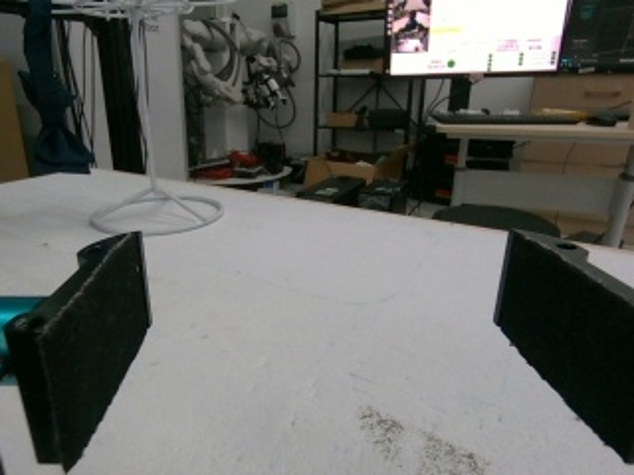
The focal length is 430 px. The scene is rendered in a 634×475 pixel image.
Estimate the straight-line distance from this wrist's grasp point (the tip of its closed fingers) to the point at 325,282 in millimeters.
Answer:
199

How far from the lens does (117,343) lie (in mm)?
76

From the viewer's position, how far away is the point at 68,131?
0.373m

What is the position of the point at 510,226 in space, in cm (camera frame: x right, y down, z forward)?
(48.7, -2.7, 114.3)

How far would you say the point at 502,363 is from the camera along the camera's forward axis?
0.745ft

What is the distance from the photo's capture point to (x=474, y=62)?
5.315ft

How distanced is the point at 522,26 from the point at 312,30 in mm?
1824

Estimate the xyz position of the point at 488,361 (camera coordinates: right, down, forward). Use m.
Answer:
(0.087, 0.063, 0.229)

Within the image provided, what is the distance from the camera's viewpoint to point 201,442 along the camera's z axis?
0.168 meters

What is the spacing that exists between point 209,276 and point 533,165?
247.9 cm

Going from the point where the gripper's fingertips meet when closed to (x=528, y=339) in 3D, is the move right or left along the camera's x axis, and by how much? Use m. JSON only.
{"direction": "right", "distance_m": 0.047}

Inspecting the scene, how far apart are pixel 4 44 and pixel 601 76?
8.334ft

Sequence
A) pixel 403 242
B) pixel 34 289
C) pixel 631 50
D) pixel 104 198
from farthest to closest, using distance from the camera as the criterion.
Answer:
pixel 631 50 → pixel 104 198 → pixel 403 242 → pixel 34 289

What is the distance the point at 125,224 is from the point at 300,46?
300.3 centimetres

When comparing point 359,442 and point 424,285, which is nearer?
point 359,442

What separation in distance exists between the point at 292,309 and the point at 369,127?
274.9 cm

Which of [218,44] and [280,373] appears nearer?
[280,373]

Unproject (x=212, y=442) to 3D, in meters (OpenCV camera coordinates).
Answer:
(-0.042, 0.082, 0.168)

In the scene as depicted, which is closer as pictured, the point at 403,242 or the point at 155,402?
the point at 155,402

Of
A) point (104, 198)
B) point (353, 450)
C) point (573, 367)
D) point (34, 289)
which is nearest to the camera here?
point (573, 367)

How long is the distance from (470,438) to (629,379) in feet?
0.398

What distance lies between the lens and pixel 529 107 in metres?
2.243

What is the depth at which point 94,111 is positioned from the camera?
125.3 cm

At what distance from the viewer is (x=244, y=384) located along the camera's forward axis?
20.1cm

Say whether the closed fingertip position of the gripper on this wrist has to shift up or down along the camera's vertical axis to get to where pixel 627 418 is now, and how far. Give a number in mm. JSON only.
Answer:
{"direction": "down", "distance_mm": 22}

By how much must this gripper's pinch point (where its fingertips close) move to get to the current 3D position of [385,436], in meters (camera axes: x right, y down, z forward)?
(0.029, 0.074, 0.064)

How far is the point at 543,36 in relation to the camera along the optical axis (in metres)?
1.544
